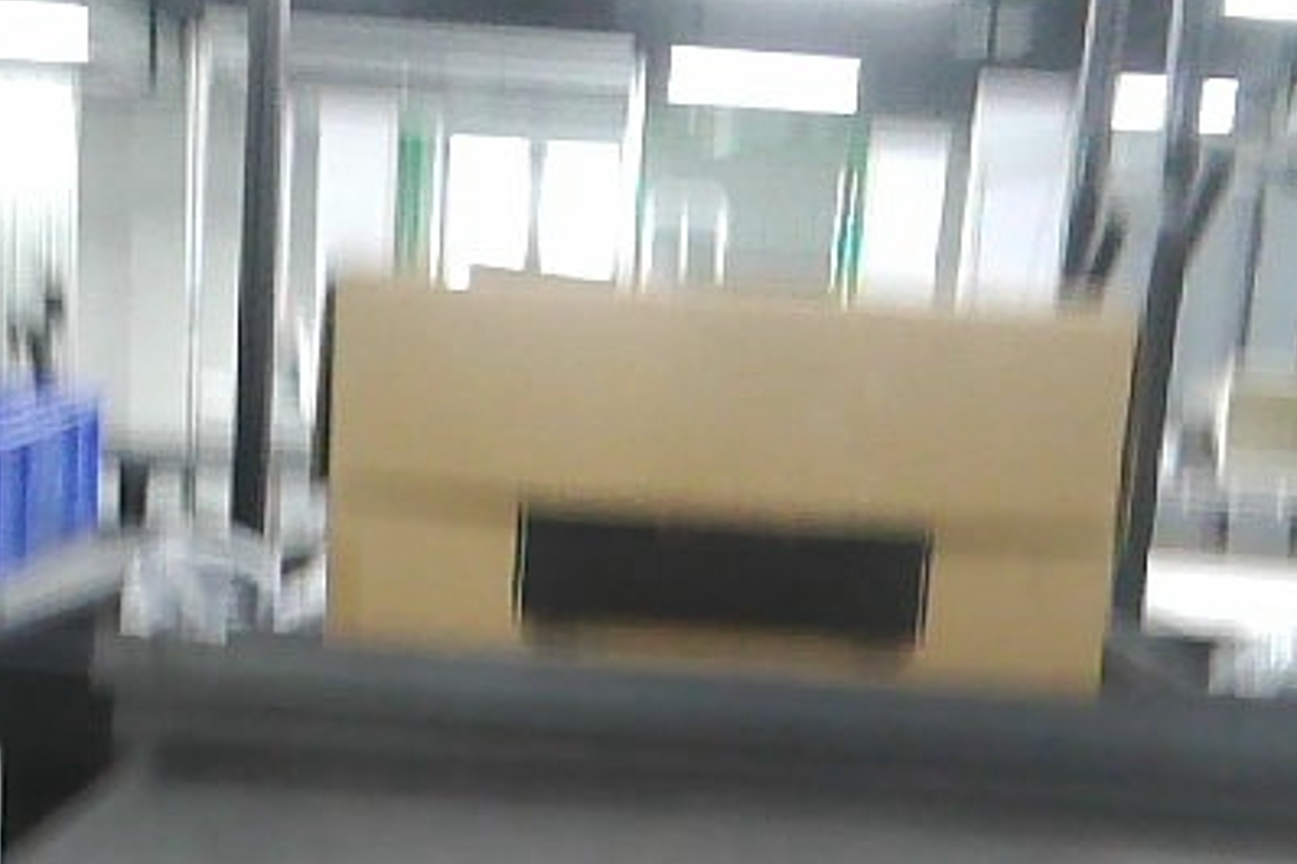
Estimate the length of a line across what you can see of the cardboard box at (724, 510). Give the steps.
Actual span ≈ 20.7 cm
Endpoints: (717, 662), (735, 300)
Span in the image = √((735 - 717)² + (662 - 300)²) = 362 px
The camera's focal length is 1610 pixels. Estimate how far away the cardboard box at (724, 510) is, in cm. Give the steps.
Depth = focal length · actual span / span in the image = 1610 · 20.7 / 362 = 92.1 cm
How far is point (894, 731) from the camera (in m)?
0.906
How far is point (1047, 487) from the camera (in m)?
0.919
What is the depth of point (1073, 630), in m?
0.939
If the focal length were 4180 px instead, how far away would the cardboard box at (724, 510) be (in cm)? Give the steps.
Depth = focal length · actual span / span in the image = 4180 · 20.7 / 362 = 239.0 cm
